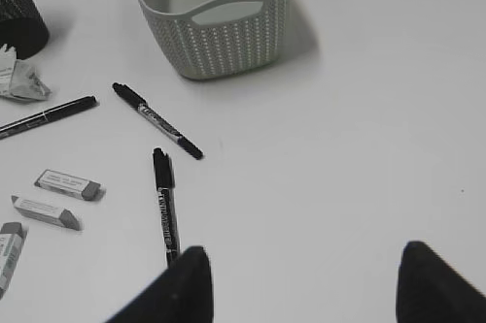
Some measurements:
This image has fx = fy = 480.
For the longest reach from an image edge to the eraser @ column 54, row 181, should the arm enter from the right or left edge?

Right.

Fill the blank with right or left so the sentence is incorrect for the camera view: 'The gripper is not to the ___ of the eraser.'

Right.

